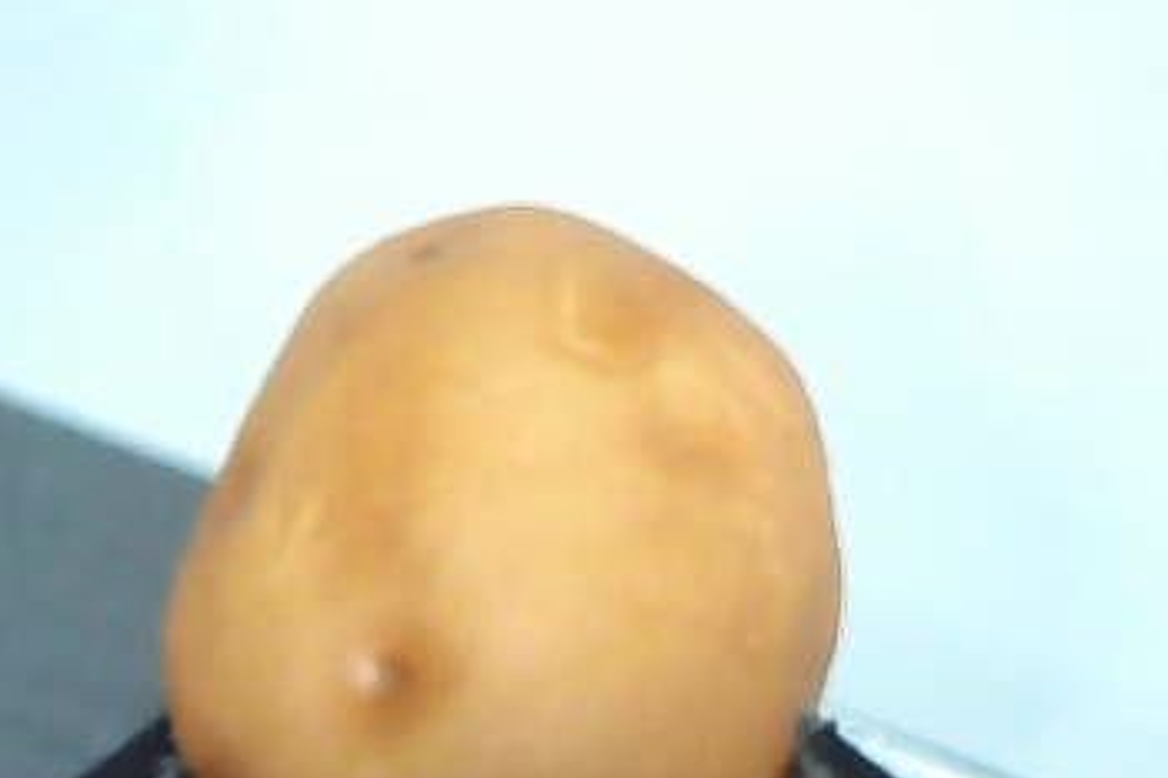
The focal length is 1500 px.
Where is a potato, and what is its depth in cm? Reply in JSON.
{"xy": [498, 642], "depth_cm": 10.3}
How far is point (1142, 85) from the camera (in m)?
0.620
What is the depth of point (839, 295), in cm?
71.6
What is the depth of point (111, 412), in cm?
87.5
